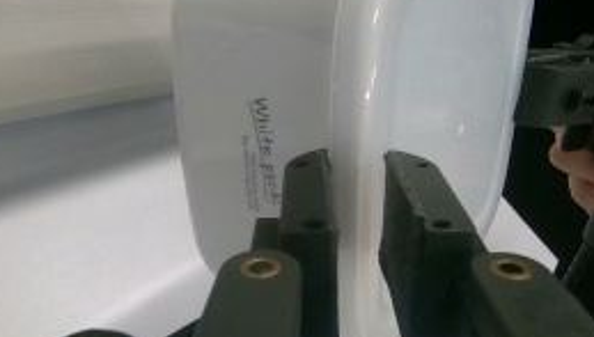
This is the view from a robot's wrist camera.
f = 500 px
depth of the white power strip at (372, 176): not in view
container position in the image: (354, 104)
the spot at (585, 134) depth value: 9.0 inches
